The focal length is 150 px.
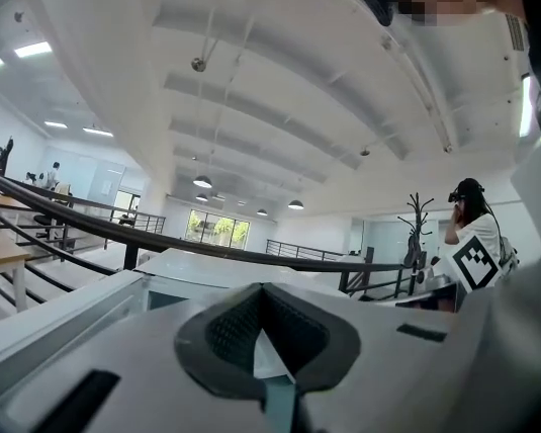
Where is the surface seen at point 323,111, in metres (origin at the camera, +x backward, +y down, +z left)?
(-2.750, -2.186, -1.139)

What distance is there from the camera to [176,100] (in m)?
2.60

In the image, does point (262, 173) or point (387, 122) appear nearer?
point (387, 122)

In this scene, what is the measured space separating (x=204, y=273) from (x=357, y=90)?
3412mm

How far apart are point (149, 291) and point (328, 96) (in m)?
3.17

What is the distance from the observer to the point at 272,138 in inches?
151.50

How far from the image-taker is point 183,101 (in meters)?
2.66

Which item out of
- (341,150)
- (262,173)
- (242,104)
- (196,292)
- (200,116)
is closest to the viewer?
(196,292)

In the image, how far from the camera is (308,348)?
6.4cm

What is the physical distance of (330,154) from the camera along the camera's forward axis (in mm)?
3906

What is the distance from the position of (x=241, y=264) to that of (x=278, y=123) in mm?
3630

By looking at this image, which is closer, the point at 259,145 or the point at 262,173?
the point at 259,145

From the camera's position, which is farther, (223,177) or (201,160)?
(223,177)

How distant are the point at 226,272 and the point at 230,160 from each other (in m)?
5.12

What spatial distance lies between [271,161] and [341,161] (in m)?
2.11

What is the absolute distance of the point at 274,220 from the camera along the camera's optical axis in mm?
6674

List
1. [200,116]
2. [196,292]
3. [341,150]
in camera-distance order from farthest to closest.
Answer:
1. [341,150]
2. [200,116]
3. [196,292]

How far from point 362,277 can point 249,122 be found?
15.935 feet

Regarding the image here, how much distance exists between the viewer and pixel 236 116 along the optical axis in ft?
10.46

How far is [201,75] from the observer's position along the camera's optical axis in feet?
6.82

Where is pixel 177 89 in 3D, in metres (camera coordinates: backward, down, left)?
(-2.249, -2.641, 1.898)

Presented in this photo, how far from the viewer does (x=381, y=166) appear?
391.4cm

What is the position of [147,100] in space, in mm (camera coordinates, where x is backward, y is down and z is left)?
(-1988, -2279, 2400)
